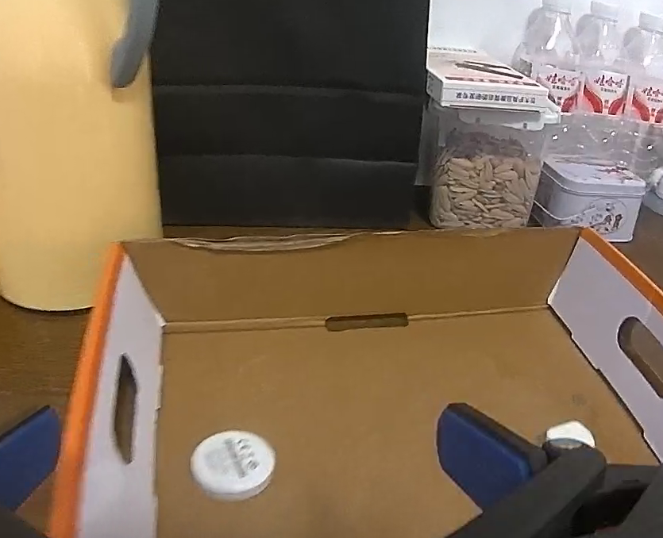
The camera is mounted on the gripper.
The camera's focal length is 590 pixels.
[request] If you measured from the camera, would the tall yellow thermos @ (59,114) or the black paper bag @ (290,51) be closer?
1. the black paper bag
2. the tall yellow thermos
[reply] 2.
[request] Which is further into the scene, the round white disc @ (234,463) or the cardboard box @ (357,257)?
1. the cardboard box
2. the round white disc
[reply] 1.
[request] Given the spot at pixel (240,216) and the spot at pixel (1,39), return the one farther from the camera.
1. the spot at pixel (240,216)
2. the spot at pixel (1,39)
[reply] 1.
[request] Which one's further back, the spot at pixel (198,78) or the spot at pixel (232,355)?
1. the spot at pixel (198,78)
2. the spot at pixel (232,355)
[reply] 1.
